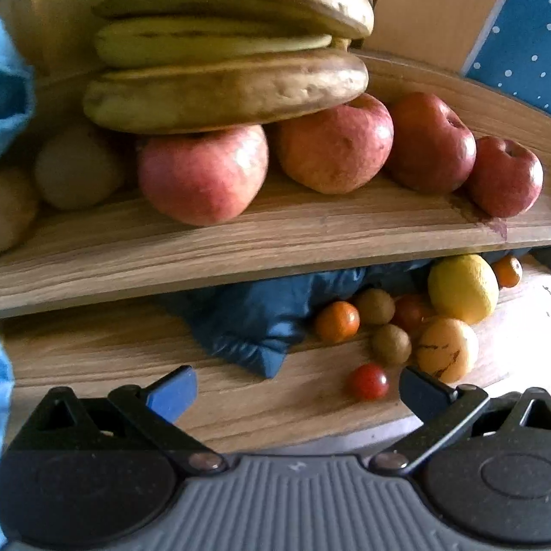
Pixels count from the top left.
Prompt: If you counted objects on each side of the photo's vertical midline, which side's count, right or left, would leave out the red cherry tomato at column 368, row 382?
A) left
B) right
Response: A)

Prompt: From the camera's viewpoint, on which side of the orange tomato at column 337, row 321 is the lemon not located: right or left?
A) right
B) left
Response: B)

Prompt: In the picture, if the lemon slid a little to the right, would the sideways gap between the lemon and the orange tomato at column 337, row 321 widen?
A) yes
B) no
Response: A)

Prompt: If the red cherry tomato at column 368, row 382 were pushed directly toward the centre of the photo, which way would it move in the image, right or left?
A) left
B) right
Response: A)

